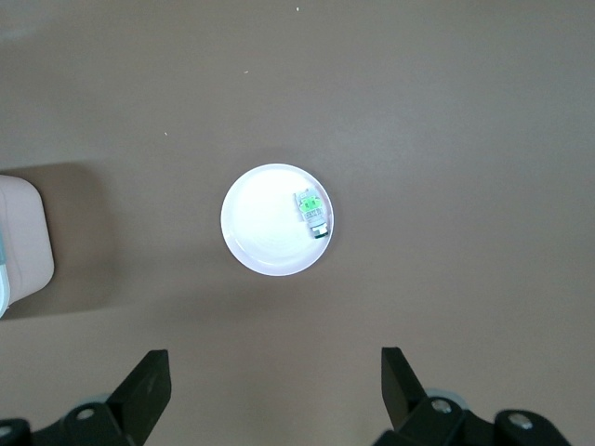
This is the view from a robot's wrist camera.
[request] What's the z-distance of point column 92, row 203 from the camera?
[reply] 61 cm
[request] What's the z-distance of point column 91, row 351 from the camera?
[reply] 64 cm
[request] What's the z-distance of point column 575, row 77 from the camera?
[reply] 57 cm
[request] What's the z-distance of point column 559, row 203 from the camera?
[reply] 59 cm
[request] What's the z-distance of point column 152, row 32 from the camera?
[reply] 58 cm
